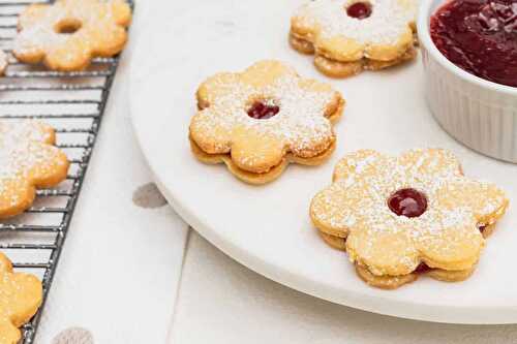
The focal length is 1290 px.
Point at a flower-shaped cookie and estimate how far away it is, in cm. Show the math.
Pixel: (407, 215)
Edges: (310, 207), (494, 221)
Apparent size = √((494 - 310)² + (221 - 207)²) = 185 px
Actual size ≈ 6.1 cm
Depth = focal length · actual size / apparent size = 1290 · 6.1 / 185 = 42.5 cm
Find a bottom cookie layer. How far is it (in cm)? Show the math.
Pixel: (405, 278)
Edges: (323, 239), (472, 272)
Apparent size = √((472 - 323)² + (272 - 239)²) = 153 px
Actual size ≈ 4.9 cm
Depth = focal length · actual size / apparent size = 1290 · 4.9 / 153 = 41.3 cm
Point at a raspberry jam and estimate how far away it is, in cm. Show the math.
Pixel: (407, 202)
Edges: (388, 201), (426, 204)
Apparent size = √((426 - 388)² + (204 - 201)²) = 38 px
Actual size ≈ 1.3 cm
Depth = focal length · actual size / apparent size = 1290 · 1.3 / 38 = 44.1 cm
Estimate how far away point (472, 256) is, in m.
0.409
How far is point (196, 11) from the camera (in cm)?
54.3
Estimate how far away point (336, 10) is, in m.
0.514
